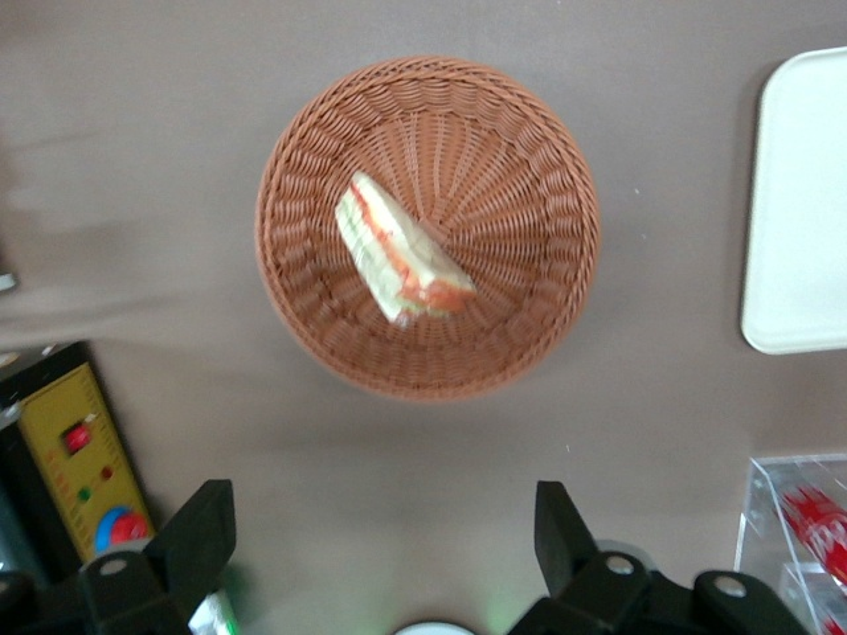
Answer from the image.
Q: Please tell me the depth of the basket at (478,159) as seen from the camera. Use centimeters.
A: Roughly 45 cm from the viewpoint.
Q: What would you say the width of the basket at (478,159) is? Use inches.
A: Probably around 11 in.
